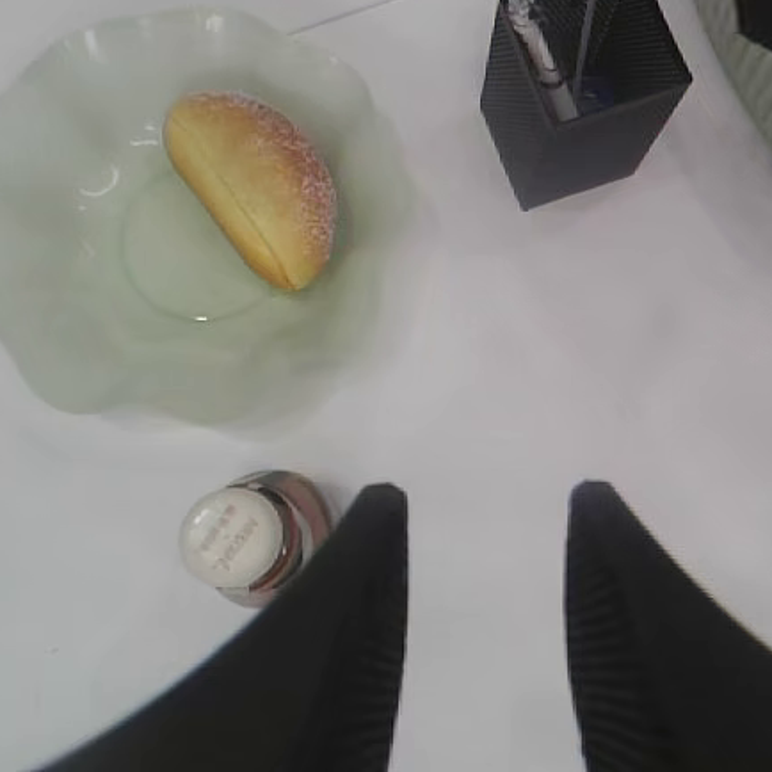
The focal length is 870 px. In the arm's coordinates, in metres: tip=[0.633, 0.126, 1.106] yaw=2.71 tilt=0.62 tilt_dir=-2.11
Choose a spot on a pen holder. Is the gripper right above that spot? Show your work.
Pen holder: pixel (635, 73)
Going straight down, the gripper lands at: (426, 542)
Error right in the picture ~ 0.102 m
Error up in the picture ~ 0.238 m
Picture right, in the arm's axes = (cos(yaw), sin(yaw)) = (cos(2.71), sin(2.71)) = (-0.908, 0.418)
Picture up, in the arm's axes = (-sin(yaw), cos(yaw)) = (-0.418, -0.908)
Move = error right * picture right + error up * picture up = 0.102 * (-0.908, 0.418) + 0.238 * (-0.418, -0.908) = (-0.192, -0.173) m
Goal = tip + move = (0.633, 0.126) + (-0.192, -0.173) = (0.441, -0.047) m
Distance to move = sqrt((-0.192)**2 + (-0.173)**2) = 0.258 m
Lined up (within 0.02 m)? 0.258 >= 0.02, so no
